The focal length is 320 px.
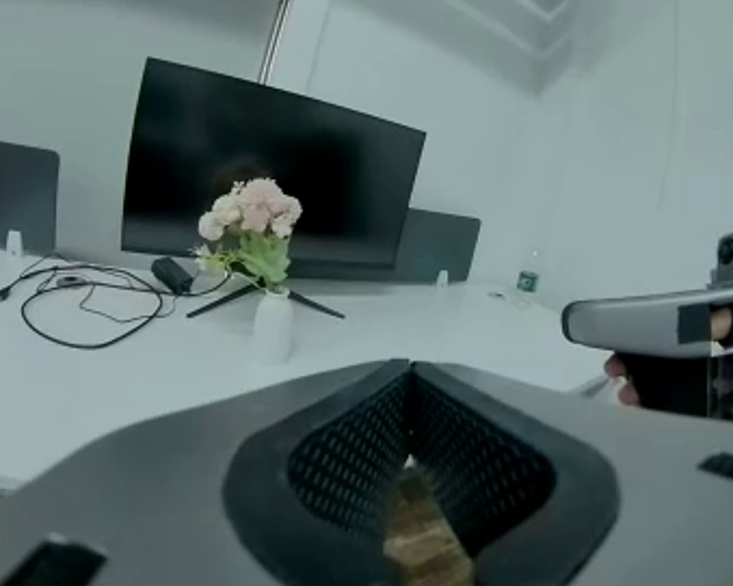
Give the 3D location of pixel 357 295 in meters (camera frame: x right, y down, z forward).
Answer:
(-0.024, 0.007, 0.912)

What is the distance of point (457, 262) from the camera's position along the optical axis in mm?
1126

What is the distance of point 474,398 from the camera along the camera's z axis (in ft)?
0.27

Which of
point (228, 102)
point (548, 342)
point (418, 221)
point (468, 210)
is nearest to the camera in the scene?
point (228, 102)

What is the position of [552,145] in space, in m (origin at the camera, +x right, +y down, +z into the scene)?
(0.735, -0.556, 1.063)

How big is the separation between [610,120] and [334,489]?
1331mm

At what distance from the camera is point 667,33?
0.59 metres

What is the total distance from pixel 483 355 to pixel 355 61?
0.85 metres

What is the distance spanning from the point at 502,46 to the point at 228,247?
1.18 metres

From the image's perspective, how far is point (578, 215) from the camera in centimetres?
102.3

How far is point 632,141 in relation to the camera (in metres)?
0.81

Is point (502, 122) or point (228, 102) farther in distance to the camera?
point (502, 122)

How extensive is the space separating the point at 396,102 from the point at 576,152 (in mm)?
720

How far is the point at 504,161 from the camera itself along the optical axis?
110.5 centimetres

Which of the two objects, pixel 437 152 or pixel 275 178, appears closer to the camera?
pixel 275 178

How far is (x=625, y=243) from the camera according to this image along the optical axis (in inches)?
34.82

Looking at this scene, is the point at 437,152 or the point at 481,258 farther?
the point at 481,258

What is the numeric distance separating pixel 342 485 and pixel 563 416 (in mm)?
55

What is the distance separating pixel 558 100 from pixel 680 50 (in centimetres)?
49.9

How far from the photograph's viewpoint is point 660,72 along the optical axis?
65.9 cm

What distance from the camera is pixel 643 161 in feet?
2.59

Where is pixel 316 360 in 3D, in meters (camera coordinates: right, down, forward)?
(-0.088, 0.119, 0.595)

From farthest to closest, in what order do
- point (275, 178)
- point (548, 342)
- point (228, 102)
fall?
1. point (548, 342)
2. point (275, 178)
3. point (228, 102)
